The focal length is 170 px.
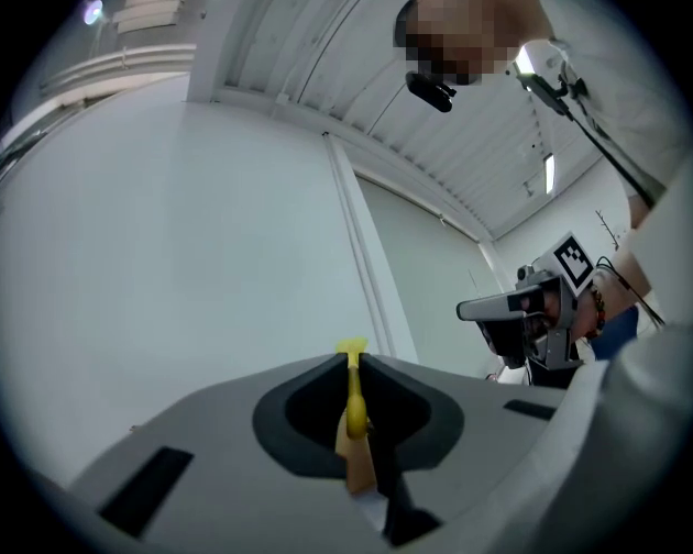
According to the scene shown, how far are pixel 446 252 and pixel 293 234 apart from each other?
5.769ft

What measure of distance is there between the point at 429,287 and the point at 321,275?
3.214 ft

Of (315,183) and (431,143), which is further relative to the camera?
(431,143)

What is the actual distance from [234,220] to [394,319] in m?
0.569

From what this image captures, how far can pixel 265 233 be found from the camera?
1.485 feet

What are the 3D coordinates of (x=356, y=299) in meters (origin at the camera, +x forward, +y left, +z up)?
(0.508, -0.032, -0.070)

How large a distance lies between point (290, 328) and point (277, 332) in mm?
32

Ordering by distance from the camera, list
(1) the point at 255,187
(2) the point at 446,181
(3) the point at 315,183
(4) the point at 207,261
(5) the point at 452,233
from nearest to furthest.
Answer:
(4) the point at 207,261 → (1) the point at 255,187 → (3) the point at 315,183 → (2) the point at 446,181 → (5) the point at 452,233

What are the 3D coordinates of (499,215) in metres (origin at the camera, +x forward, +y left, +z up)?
(2.827, -3.488, 1.382)

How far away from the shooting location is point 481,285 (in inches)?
76.16

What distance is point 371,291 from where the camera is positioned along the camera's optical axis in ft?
1.763

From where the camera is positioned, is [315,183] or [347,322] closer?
[347,322]

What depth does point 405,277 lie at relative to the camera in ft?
3.479

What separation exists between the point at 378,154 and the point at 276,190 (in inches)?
53.56

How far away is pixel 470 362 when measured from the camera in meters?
1.044

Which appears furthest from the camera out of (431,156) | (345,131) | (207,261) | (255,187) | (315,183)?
(431,156)

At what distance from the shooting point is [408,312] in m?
0.925

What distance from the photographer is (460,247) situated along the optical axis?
211.1 cm

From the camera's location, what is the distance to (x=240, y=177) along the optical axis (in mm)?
499

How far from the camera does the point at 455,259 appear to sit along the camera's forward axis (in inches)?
69.38

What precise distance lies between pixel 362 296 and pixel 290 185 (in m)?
0.530

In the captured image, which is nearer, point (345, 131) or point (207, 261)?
point (207, 261)

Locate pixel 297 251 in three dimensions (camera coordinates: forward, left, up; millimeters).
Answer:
(482, 146, 77)
